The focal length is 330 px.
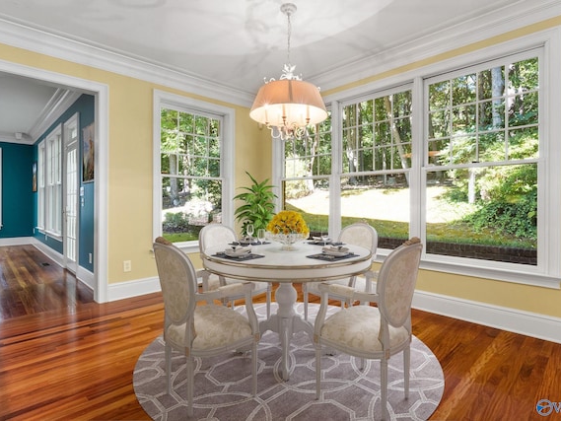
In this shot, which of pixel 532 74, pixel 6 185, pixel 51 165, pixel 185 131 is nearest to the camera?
pixel 532 74

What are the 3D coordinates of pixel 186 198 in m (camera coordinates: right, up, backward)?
(-1.34, 0.17, -4.66)

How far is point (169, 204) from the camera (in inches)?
176

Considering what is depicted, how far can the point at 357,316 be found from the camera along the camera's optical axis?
1924 millimetres

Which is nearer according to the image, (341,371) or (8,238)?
(341,371)

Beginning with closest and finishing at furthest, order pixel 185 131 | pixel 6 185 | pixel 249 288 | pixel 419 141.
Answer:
pixel 249 288, pixel 419 141, pixel 185 131, pixel 6 185

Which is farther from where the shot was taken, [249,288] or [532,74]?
[532,74]

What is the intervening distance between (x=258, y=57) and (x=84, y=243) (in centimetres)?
343

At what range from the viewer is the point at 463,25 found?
10.1ft

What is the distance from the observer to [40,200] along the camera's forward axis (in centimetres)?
752

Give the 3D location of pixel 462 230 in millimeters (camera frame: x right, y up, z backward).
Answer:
(1863, -201, -3321)

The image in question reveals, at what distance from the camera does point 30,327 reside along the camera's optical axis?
9.80ft

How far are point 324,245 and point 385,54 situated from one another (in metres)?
2.45

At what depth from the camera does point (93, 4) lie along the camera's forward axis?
2.80 metres

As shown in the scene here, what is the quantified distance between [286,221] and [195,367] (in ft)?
3.96

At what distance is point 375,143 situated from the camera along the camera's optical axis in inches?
158

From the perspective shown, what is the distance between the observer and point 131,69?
12.8ft

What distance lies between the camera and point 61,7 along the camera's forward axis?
2.84 metres

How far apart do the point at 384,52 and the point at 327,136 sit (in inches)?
48.9

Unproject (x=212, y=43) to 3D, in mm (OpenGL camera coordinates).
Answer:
(-730, 1789, -3495)

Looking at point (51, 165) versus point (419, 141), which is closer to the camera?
point (419, 141)

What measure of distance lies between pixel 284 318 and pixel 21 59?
3523 millimetres

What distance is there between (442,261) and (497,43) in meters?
2.11
